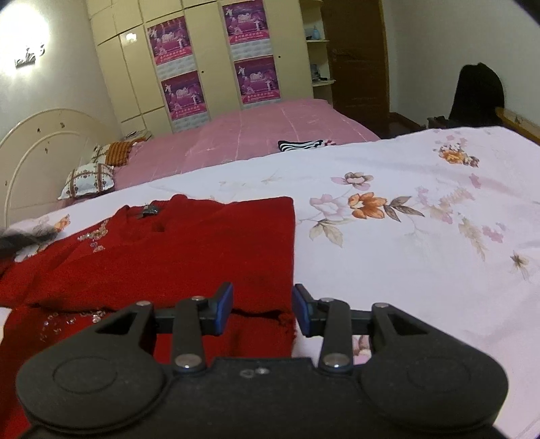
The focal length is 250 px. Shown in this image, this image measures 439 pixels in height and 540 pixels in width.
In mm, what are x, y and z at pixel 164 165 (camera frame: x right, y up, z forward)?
(-625, 408, 1421)

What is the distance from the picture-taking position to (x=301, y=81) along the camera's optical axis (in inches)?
91.26

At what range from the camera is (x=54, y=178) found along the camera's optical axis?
128.6 cm

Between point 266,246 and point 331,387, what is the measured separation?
22.2 cm

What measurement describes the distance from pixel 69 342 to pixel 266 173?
0.403 meters

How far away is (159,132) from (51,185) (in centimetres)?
147.5

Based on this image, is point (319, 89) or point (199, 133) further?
point (319, 89)

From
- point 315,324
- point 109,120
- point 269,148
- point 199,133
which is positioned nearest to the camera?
point 315,324

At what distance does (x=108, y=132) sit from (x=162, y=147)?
906mm

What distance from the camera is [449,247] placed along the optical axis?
0.767 ft

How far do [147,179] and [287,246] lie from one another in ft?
4.254

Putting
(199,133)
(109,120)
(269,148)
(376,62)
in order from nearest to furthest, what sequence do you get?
(269,148) < (199,133) < (109,120) < (376,62)

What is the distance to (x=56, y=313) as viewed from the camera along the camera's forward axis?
0.793 feet

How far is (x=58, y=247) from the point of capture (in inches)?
14.22

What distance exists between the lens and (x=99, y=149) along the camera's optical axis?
68.36 inches

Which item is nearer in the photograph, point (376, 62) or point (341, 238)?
point (341, 238)

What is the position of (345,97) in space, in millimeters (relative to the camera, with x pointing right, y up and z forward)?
(1015, 1761, 2873)

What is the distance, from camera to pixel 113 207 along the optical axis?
1.467 feet

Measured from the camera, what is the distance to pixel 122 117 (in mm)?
2270

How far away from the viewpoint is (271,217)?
0.308 metres

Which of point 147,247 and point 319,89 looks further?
point 319,89

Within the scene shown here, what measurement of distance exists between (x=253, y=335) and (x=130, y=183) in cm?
143.9

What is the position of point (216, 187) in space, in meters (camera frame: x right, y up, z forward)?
(-0.087, 0.076, 0.421)
